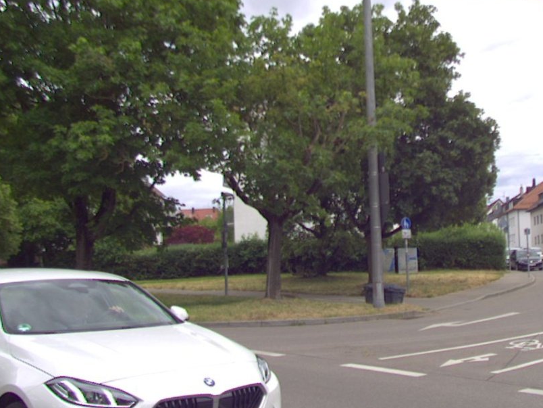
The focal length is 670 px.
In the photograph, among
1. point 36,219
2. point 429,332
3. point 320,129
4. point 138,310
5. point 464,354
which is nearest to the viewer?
point 138,310

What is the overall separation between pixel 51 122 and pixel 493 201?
1873 centimetres

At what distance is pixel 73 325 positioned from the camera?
6384 mm

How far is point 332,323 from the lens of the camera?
634 inches

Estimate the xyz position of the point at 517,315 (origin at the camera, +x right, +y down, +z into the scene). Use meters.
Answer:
(6.52, 2.85, 17.20)

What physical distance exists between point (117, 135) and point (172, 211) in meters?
5.04

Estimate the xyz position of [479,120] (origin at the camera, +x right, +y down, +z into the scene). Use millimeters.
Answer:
(8209, -3185, 26283)

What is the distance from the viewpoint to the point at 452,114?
1033 inches

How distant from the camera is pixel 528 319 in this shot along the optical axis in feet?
52.9

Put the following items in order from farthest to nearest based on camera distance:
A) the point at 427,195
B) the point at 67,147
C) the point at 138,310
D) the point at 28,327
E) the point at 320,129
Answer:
the point at 427,195
the point at 320,129
the point at 67,147
the point at 28,327
the point at 138,310

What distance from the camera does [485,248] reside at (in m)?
38.8

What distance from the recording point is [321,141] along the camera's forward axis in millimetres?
21815

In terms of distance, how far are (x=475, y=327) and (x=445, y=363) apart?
5.32 metres

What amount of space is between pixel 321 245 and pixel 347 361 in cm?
2292

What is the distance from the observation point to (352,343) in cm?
1275

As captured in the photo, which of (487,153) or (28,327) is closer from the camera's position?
(28,327)

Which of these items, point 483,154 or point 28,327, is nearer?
point 28,327

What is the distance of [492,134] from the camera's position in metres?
26.1

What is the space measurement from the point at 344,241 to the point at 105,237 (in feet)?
42.1

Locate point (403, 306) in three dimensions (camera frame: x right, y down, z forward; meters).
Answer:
(3.94, 2.93, 19.56)

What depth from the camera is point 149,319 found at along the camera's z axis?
587cm

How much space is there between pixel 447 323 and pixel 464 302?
633 cm

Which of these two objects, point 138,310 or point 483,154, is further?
point 483,154
